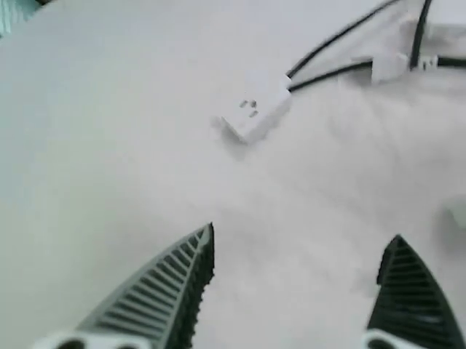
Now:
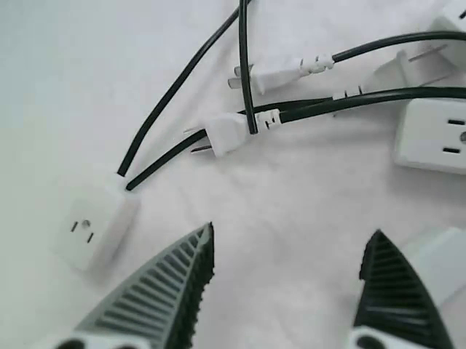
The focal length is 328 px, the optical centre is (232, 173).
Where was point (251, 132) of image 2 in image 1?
[411, 67]
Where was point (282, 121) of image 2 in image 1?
[438, 65]
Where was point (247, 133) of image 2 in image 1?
[406, 68]
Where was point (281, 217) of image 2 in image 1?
[407, 140]
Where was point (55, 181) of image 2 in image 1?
[225, 74]
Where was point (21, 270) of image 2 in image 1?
[176, 132]
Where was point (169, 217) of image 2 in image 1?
[312, 120]
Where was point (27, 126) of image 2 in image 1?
[214, 29]
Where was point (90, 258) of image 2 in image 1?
[249, 128]
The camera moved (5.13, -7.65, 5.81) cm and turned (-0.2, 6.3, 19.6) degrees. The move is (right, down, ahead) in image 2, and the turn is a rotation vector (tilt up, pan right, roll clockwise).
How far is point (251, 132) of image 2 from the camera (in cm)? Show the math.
Match in image 1: (411, 67)
Lens distortion: small
With the camera's turn undone = (411, 67) rotated by (0.2, -6.3, -19.6) degrees = (324, 25)
Shift in y = 25 − 132 = -107 px
Pixels from centre = 25 − 173 = -148 px
Depth = (focal length × move down − pixels from centre × move ahead) / shift = (328 × (-7.65) − (-148) × 5.81) / (-107) = (-2509.2 − (-859.88)) / (-107) = -1649.32 / (-107) = 15.4 cm
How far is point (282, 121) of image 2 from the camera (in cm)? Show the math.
Match in image 1: (438, 65)
Lens distortion: small
With the camera's turn undone = (438, 65) rotated by (0.2, -6.3, -19.6) degrees = (347, 16)
Shift in y = 16 − 121 = -105 px
Pixels from centre = 16 − 173 = -157 px
Depth = (focal length × move down − pixels from centre × move ahead) / shift = (328 × (-7.65) − (-157) × 5.81) / (-105) = (-2509.2 − (-912.17)) / (-105) = -1597.03 / (-105) = 15.2 cm
